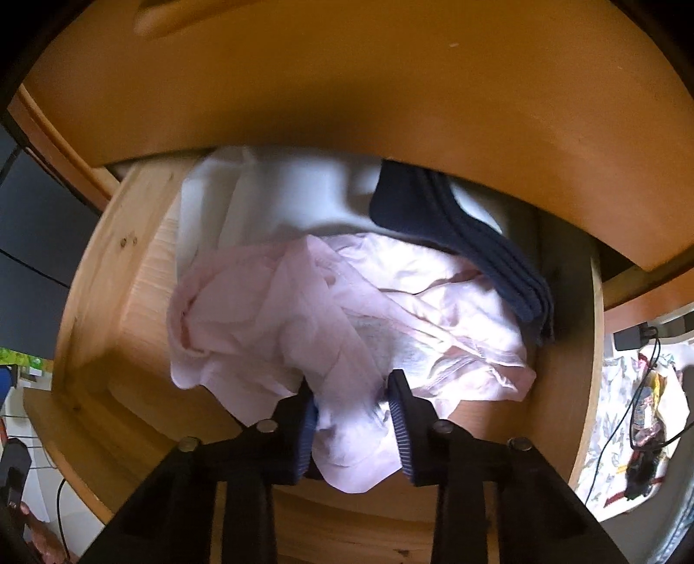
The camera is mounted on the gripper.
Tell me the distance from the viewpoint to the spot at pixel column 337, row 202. ~157 millimetres
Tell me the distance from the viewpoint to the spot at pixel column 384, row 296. ~136 millimetres
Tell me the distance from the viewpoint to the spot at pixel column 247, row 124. ~71 millimetres
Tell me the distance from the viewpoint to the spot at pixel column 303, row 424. ~82 millimetres
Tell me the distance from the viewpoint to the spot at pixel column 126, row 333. ~175 millimetres
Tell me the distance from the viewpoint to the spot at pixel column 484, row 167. ~67 millimetres
